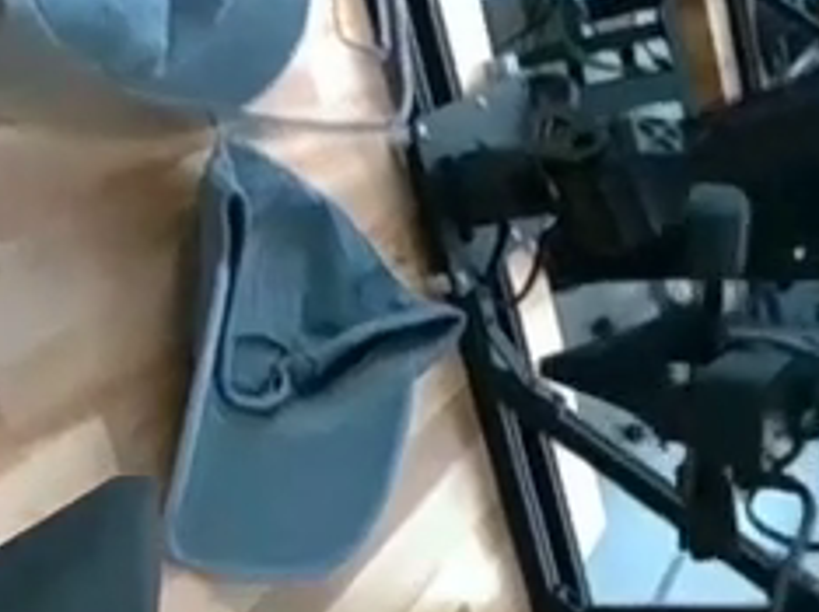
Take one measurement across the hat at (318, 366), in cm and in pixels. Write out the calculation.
Physical span: about 21.3 cm
Opposite edges: (298, 577), (335, 204)
Span in pixels = sqrt((335 - 298)^2 + (577 - 204)^2) = 375 px
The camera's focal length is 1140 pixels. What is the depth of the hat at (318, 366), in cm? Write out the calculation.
Distance from the camera = focal length * physical span / span in pixels = 1140 * 21.3 / 375 = 64.8 cm
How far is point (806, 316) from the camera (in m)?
0.57
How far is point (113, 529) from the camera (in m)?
0.09
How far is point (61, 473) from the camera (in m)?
0.51
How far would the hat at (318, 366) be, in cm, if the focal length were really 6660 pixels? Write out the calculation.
Distance from the camera = focal length * physical span / span in pixels = 6660 * 21.3 / 375 = 378.3 cm
